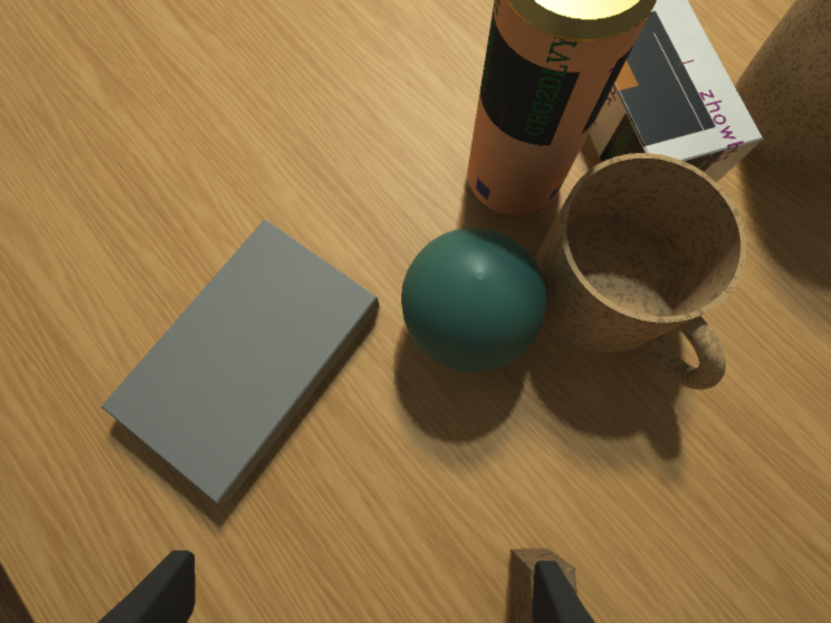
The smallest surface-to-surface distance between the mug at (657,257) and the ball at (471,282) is 5 millimeters.
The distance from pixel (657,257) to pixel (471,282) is 124 millimeters.
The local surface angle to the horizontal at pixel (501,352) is 65°.
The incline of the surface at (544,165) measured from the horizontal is 90°.
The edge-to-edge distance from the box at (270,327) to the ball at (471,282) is 16 millimeters.
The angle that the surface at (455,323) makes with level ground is 38°.
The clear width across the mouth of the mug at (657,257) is 72 millimeters.
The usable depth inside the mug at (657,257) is 55 millimeters.
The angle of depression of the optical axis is 74°.
